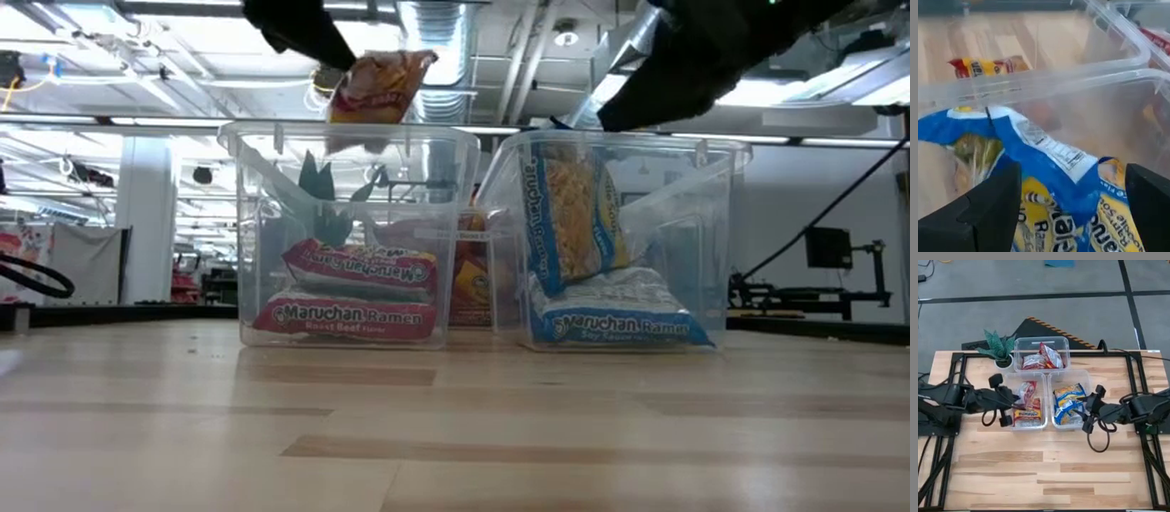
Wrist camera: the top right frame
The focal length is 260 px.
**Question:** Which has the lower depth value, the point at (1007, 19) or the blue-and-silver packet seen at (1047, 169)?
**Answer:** blue-and-silver packet seen at (1047, 169)

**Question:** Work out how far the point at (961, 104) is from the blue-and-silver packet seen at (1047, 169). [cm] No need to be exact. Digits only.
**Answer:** 9

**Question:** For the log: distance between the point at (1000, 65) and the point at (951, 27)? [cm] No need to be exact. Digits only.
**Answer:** 25

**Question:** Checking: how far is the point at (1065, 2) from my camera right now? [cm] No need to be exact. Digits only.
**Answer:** 38

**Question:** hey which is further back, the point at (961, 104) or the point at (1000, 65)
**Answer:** point at (1000, 65)

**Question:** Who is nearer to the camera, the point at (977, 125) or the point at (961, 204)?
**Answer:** point at (961, 204)

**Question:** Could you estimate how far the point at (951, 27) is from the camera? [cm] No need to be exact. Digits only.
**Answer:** 52

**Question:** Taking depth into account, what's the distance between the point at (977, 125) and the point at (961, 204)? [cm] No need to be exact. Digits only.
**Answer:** 8

